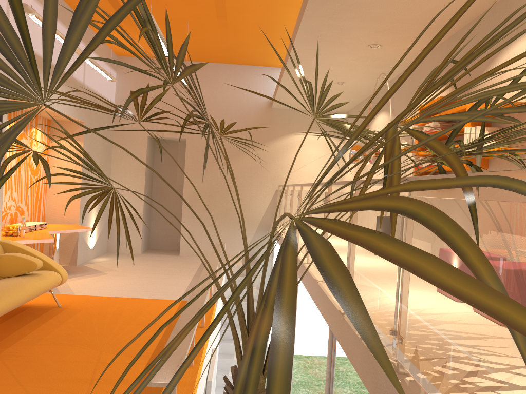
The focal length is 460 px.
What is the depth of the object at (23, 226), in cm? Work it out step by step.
Edge pixels: (23, 216), (21, 237)
Physical size ≈ 28.6 cm
Size in pixels = √((23 - 21)² + (237 - 216)²) = 21 px
Distance = focal length × physical size / size in pixels = 460 × 28.6 / 21 = 626.5 cm
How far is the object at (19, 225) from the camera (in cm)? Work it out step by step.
Edge pixels: (9, 225), (36, 225)
Physical size ≈ 38.7 cm
Size in pixels = 36 - 9 = 27 px
Distance = focal length × physical size / size in pixels = 460 × 38.7 / 27 = 659.3 cm
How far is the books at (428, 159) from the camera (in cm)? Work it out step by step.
Edge pixels: (415, 159), (439, 159)
Physical size ≈ 27.5 cm
Size in pixels = 439 - 415 = 24 px
Distance = focal length × physical size / size in pixels = 460 × 27.5 / 24 = 527.1 cm
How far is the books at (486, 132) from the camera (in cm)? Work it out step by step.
Edge pixels: (475, 128), (500, 128)
Physical size ≈ 20.9 cm
Size in pixels = 500 - 475 = 25 px
Distance = focal length × physical size / size in pixels = 460 × 20.9 / 25 = 384.6 cm
